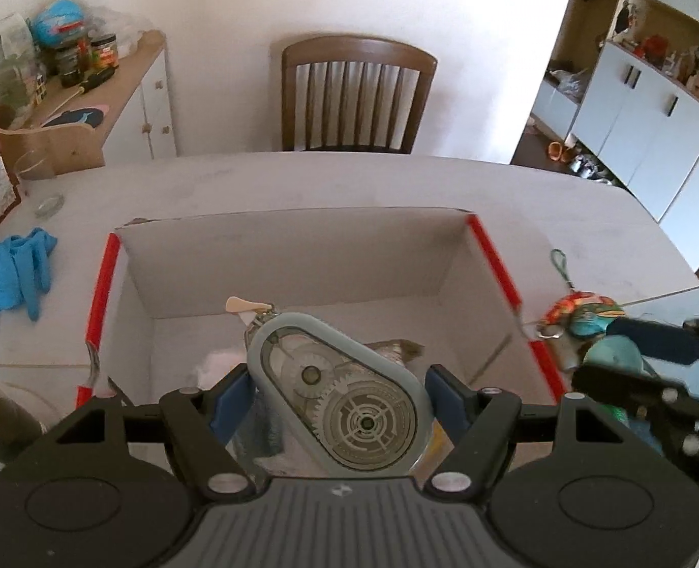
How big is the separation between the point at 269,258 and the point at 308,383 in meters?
0.172

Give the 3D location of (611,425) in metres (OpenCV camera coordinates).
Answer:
(0.063, 0.034, 0.071)

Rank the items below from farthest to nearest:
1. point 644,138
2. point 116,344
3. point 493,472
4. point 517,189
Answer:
1. point 644,138
2. point 517,189
3. point 116,344
4. point 493,472

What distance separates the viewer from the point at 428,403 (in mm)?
128

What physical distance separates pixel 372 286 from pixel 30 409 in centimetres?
32.9

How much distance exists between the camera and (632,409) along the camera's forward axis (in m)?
0.113

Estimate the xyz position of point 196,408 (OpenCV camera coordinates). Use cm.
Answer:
(-3.9, 3.2, 8.9)

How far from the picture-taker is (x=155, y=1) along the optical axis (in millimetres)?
697

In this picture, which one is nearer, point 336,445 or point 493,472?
point 493,472

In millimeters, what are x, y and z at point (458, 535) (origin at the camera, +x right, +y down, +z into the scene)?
(16, 38, 46)

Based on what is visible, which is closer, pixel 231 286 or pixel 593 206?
pixel 231 286

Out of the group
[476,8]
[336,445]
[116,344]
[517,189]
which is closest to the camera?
[336,445]

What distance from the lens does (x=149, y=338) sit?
0.288 meters

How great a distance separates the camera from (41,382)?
24.6 centimetres

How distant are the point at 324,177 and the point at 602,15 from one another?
120.44 inches

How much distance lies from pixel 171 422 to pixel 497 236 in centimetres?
44.3

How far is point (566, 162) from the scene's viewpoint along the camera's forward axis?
2279 mm

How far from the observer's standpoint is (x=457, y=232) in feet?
0.987

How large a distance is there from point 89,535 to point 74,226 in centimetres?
45.1

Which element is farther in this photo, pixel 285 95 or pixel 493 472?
pixel 285 95

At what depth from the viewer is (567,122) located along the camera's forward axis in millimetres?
2297

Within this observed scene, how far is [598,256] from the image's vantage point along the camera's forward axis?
1.515 ft

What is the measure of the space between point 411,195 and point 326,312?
0.218 meters
